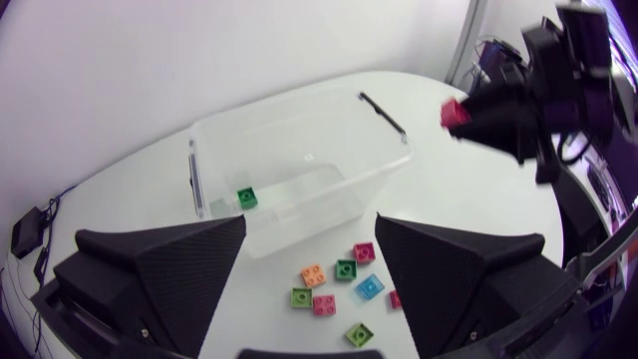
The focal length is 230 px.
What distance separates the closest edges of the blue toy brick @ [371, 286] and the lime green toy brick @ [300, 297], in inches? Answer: 2.7
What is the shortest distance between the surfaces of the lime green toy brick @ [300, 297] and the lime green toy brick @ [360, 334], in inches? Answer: 2.7
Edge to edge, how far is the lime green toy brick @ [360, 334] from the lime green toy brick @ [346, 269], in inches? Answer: 2.9
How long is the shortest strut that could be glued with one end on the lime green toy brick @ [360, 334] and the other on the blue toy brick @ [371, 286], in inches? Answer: 1.6
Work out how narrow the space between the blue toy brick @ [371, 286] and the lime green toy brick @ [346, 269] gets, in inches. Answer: 0.5
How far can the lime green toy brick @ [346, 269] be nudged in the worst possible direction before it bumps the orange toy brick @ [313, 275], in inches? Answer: 0.6
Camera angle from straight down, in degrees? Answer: 36
